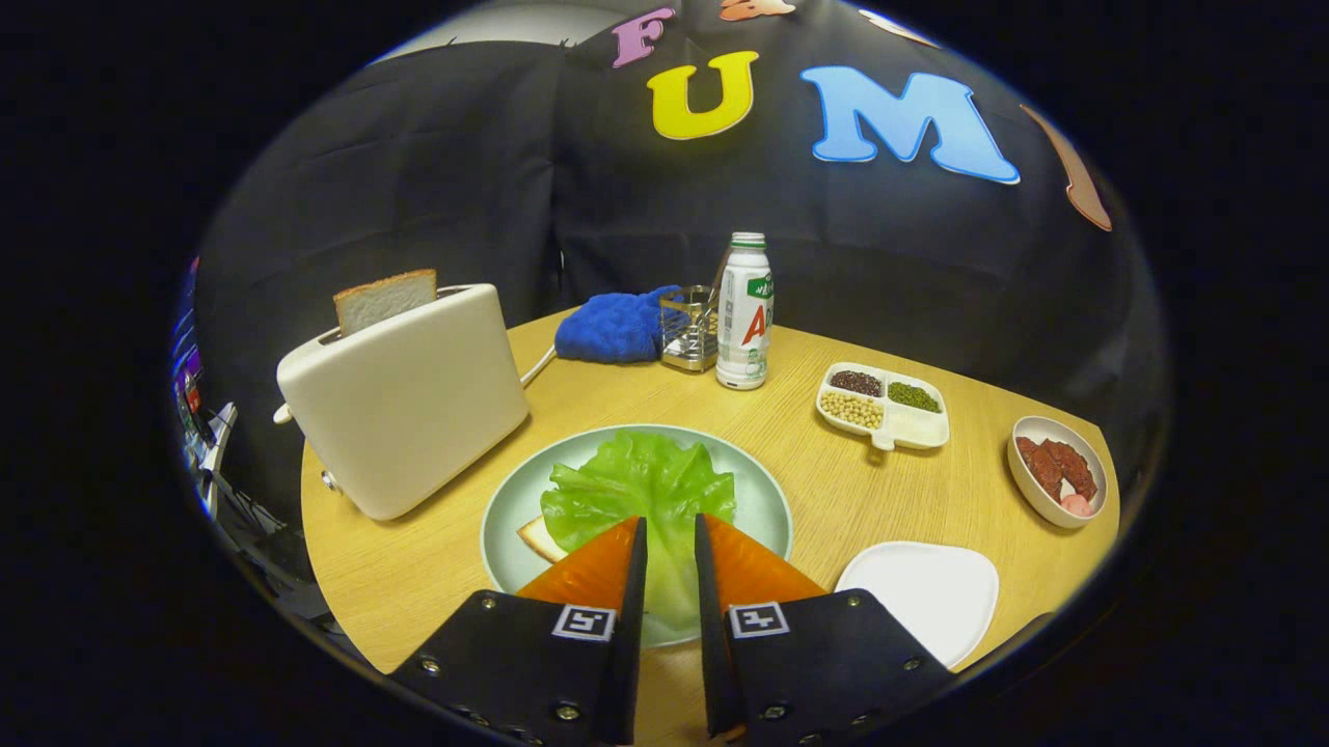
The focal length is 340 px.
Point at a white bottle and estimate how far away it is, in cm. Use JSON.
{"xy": [744, 281], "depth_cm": 34.4}
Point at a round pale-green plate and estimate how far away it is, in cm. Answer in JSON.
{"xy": [763, 520], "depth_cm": 20.8}
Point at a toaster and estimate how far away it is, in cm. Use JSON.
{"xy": [403, 395], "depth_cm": 19.3}
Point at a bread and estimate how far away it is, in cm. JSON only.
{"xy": [533, 532], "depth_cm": 18.1}
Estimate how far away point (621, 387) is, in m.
0.418
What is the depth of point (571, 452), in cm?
25.5
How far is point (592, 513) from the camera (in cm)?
18.4
